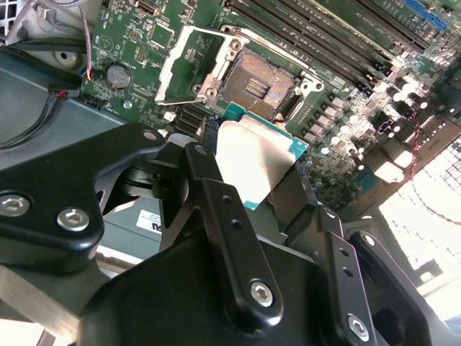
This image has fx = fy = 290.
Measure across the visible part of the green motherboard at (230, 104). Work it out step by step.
Real size ≈ 31.6 cm
Endpoints: (93, 104), (436, 104)
Apparent size = 436 − 93 = 343 px
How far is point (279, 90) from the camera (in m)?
0.256
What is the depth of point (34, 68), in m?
0.267
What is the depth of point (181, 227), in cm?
9.5
